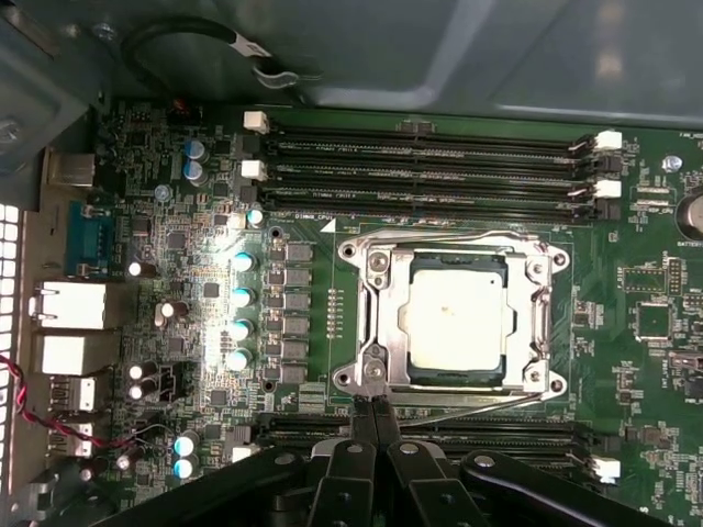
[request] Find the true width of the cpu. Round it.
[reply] 4 cm
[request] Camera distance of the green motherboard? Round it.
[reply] 20 cm
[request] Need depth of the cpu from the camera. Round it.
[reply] 19 cm
